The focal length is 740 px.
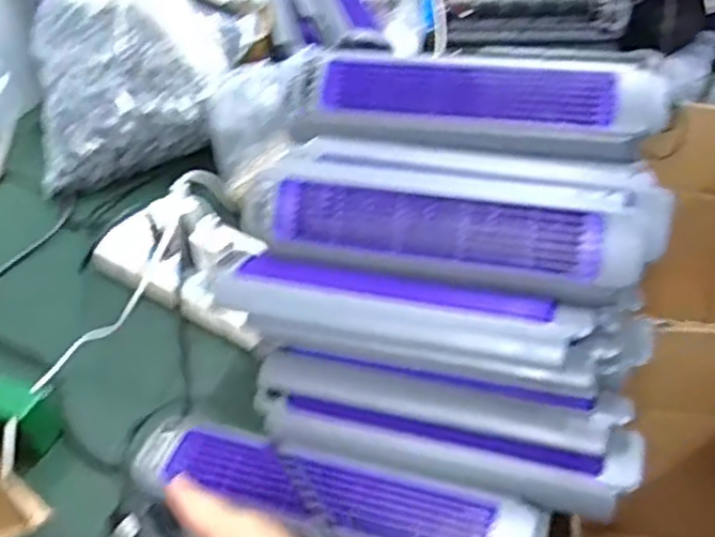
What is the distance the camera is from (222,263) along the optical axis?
2.019ft

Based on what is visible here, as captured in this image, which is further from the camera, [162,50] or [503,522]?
[162,50]

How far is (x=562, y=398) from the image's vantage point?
54.9 cm

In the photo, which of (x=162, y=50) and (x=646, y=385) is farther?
(x=646, y=385)

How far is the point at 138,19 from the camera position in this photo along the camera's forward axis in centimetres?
89.8

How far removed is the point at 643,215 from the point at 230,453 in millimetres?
358

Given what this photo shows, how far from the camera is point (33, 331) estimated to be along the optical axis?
0.74 meters

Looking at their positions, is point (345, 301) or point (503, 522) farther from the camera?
point (345, 301)

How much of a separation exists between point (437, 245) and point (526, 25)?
2.292 feet

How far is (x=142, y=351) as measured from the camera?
71.5 centimetres

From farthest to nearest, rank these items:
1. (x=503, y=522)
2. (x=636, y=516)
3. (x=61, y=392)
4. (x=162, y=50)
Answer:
(x=636, y=516)
(x=162, y=50)
(x=61, y=392)
(x=503, y=522)

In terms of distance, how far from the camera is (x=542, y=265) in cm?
53.8

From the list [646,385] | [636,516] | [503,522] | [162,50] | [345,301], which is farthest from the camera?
[636,516]

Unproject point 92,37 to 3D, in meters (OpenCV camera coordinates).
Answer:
(-0.316, -0.275, 0.892)

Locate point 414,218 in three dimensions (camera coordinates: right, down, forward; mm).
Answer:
(43, -38, 563)

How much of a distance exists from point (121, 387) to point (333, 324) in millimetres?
243

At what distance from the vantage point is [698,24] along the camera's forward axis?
1.41 meters

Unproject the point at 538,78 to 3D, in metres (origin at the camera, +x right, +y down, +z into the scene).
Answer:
(0.151, -0.158, 0.615)

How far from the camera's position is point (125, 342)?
2.342 ft

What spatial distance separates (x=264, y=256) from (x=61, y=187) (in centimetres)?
41.8

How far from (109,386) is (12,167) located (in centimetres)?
40.6

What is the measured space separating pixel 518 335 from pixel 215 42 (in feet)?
1.99

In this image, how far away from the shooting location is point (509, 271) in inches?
21.65
